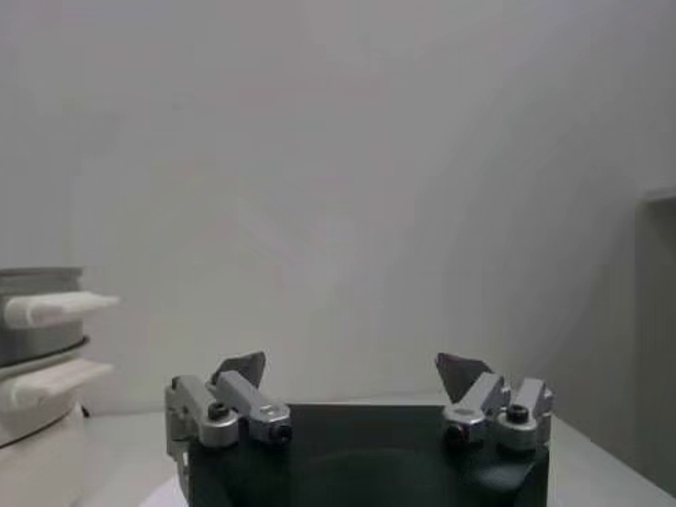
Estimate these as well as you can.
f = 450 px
- distance to the spot at pixel 128,26 minus distance to the spot at pixel 474,458: 55.0 centimeters
- measured depth of the spot at pixel 215,219: 68.7 centimeters
- est. distance the spot at pixel 474,458 to the spot at pixel 157,307: 63.3 centimeters
- sensor-to-spot at pixel 518,58 distance: 71.4 centimeters
